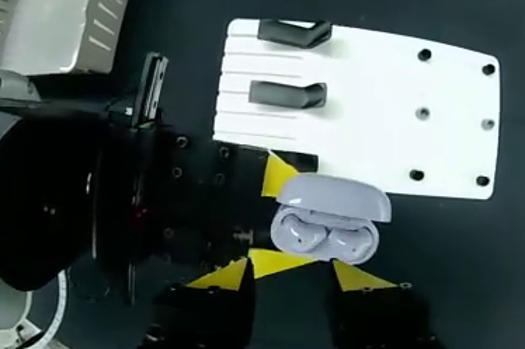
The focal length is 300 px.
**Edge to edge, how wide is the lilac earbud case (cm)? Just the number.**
4.6

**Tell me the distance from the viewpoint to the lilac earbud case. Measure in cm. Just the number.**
12.8

